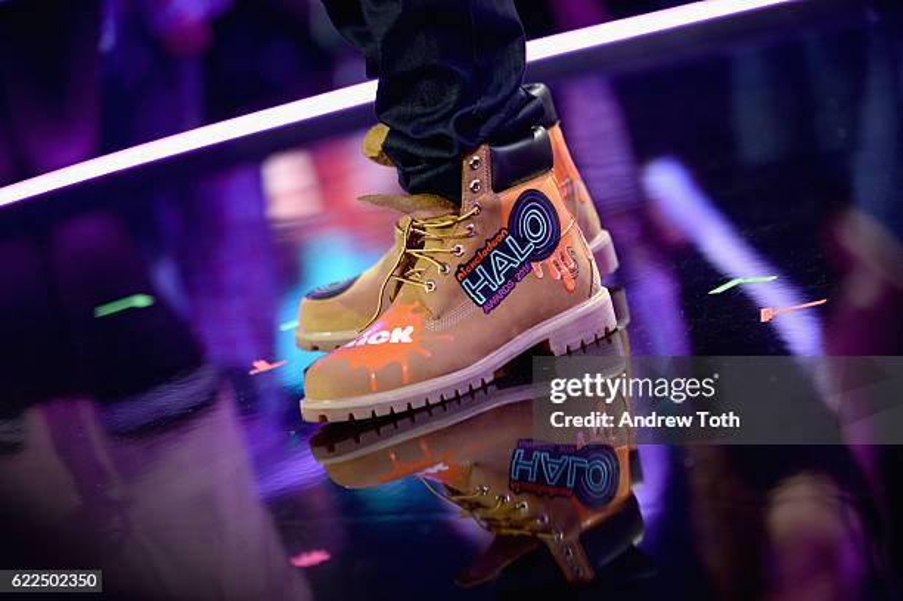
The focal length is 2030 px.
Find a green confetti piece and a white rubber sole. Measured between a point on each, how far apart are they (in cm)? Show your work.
Green confetti piece: pixel (739, 282), depth: about 186.5 cm
White rubber sole: pixel (481, 371), depth: about 173.7 cm
Difference across the image: about 25.1 cm
Depth difference = 186.5 - 173.7 = 12.8 cm
Total distance = sqrt(difference across the image^2 + depth difference^2) = sqrt(25.1^2 + 12.8^2) = 28.2 cm
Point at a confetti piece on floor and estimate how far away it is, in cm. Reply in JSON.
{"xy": [775, 312], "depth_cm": 176.8}
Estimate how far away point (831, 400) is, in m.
1.58
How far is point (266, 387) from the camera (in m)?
1.83
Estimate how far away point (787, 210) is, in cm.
206.8
